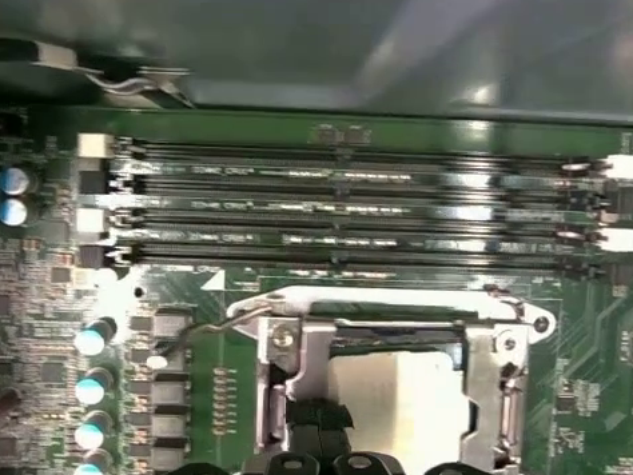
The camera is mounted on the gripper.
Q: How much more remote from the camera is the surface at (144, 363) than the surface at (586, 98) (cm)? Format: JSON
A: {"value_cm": 2.6}
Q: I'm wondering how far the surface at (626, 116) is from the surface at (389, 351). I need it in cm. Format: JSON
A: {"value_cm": 10.1}
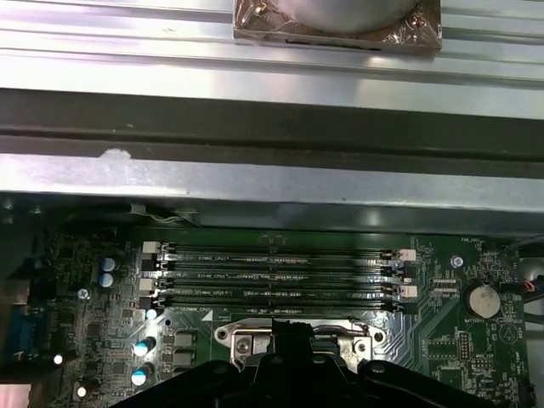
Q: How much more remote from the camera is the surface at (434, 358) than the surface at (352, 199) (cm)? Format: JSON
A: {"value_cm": 14.5}
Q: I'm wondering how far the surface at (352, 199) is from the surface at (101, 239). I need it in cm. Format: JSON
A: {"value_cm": 18.8}
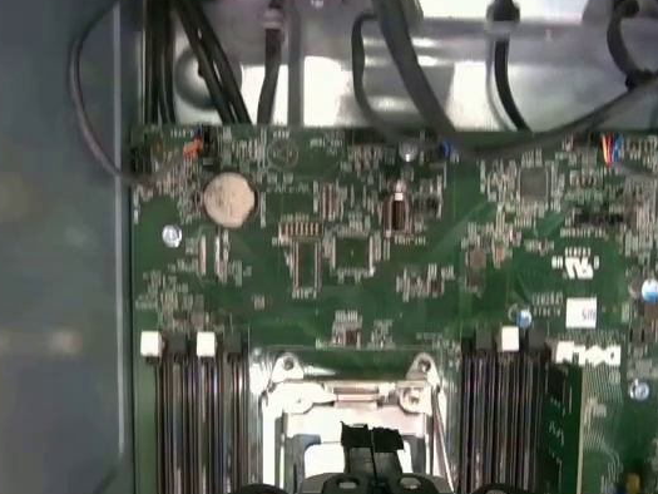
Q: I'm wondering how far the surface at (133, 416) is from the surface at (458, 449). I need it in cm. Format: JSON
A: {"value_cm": 13.7}
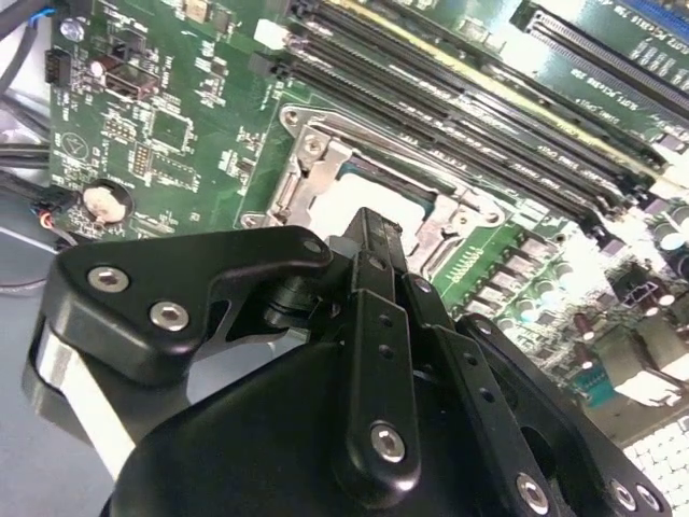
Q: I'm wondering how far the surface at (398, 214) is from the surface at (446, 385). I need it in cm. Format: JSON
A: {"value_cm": 10.4}
